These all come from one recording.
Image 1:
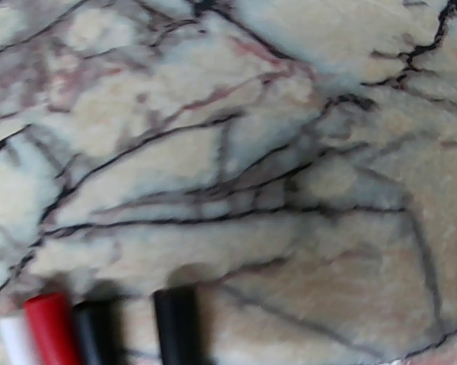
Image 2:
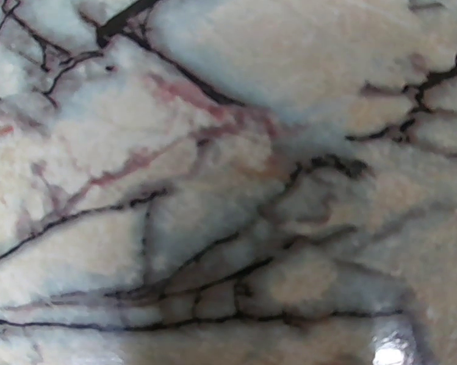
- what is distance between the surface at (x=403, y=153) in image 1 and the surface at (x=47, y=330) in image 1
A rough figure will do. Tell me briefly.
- Roughly 138 mm.
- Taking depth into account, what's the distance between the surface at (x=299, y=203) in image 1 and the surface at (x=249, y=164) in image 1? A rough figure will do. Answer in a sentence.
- They're about 21 mm apart.
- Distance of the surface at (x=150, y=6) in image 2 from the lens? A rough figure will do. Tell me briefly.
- 90 mm or so.
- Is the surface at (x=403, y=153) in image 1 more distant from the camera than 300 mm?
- no
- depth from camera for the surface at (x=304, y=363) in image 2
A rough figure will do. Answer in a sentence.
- It's 92 mm away.
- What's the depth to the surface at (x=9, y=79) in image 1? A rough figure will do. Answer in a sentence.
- I'd estimate 151 mm.
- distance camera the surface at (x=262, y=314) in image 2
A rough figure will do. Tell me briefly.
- Depth: 93 mm.
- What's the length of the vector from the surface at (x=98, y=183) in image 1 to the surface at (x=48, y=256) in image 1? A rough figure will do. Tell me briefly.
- Best guess: 37 mm.
